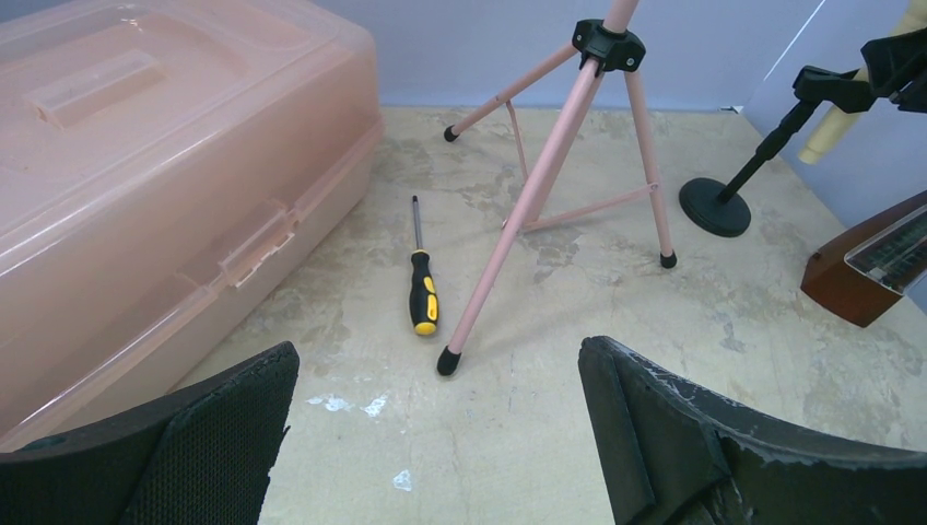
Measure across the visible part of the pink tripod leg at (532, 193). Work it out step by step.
Physical size: about 30.8 cm
Edges: (443, 375), (597, 64)
Size in the image = sqrt((597 - 443)^2 + (375 - 64)^2) = 347 px
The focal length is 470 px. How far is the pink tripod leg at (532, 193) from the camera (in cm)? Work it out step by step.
Depth = focal length * physical size / size in the image = 470 * 30.8 / 347 = 41.7 cm
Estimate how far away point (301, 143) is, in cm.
38.9
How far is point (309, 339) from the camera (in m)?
0.46
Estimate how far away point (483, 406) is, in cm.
45.3
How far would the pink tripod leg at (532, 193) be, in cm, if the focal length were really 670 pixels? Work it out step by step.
Depth = focal length * physical size / size in the image = 670 * 30.8 / 347 = 59.5 cm
